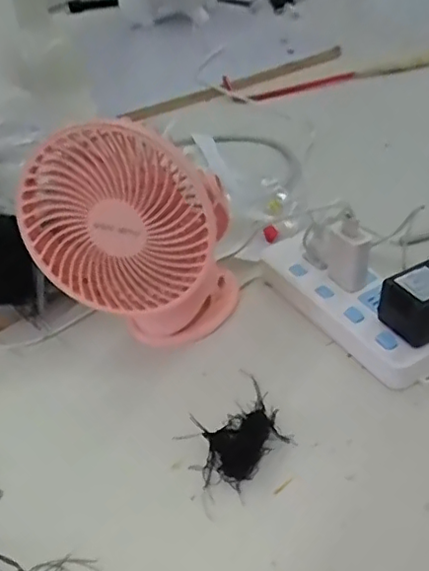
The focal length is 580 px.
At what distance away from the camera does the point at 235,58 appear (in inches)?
43.90

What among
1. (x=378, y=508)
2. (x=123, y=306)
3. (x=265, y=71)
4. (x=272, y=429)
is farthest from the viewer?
(x=265, y=71)

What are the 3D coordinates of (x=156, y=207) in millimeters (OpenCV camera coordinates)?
(-39, -52, 457)

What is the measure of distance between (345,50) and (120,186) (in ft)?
2.461

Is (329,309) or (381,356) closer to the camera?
(381,356)

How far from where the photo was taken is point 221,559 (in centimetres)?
36.4

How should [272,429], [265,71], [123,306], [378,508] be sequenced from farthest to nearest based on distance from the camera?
1. [265,71]
2. [123,306]
3. [272,429]
4. [378,508]

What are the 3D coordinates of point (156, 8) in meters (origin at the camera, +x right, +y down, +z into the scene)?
(-0.093, -0.497, 1.251)

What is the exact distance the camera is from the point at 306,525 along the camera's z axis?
1.222ft

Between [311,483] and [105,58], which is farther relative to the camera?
[105,58]

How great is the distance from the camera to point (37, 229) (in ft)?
1.579

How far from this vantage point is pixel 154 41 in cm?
120.4

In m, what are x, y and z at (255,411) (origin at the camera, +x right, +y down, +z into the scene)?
(0.033, 0.101, 0.451)

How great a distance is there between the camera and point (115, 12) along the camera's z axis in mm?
1290

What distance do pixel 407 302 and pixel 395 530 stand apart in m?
0.178

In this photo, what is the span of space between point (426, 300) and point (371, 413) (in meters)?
0.099

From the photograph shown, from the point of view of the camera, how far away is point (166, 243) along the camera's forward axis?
1.520 feet

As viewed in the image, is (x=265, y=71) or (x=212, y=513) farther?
(x=265, y=71)

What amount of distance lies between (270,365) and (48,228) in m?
0.201

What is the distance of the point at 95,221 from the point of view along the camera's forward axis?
18.36 inches

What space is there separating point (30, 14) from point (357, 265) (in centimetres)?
60.7

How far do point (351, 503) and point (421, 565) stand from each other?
0.215 ft

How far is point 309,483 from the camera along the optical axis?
39.7cm
